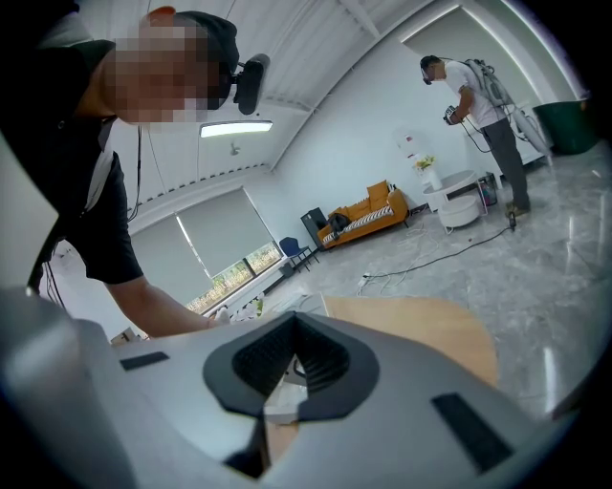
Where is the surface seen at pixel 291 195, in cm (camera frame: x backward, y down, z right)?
(-393.8, -135.0, -25.4)

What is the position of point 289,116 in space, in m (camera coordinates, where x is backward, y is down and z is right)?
(-2.382, -2.576, -0.221)

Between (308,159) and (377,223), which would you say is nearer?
(377,223)

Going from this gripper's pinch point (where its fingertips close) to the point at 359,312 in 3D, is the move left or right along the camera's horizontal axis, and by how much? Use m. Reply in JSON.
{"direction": "right", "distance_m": 0.203}

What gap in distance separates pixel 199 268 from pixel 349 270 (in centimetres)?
282.4

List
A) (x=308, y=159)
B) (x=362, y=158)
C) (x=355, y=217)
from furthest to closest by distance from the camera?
(x=308, y=159)
(x=355, y=217)
(x=362, y=158)

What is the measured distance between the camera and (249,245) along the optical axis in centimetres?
328.5

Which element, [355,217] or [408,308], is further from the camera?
[355,217]

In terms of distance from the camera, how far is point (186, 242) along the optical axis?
255.5 cm

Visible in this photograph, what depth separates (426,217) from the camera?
1.677 meters

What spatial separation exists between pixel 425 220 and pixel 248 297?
3.421 metres

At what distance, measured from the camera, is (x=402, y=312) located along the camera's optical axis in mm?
322

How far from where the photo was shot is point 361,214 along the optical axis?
259.7cm

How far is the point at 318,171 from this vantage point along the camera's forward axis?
3.023m

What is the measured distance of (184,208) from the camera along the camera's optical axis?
102.34 inches

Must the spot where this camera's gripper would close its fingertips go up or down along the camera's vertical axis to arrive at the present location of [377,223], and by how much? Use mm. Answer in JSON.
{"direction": "up", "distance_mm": 351}

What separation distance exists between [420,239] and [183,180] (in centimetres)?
403.0

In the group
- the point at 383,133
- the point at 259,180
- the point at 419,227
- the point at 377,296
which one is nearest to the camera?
the point at 377,296

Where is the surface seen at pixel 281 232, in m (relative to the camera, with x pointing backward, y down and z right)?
(-3.743, -0.278, -0.487)

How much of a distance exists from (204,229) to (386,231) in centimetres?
358.4

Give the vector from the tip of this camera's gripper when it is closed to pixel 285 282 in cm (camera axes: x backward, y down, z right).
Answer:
(-293.0, 79.0, -31.1)

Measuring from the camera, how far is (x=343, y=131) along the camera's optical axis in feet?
7.320

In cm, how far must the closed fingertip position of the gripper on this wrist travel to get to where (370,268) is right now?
168.0

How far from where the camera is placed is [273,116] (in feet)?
7.168

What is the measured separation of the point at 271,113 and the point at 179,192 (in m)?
2.416

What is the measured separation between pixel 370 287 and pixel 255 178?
3787 mm
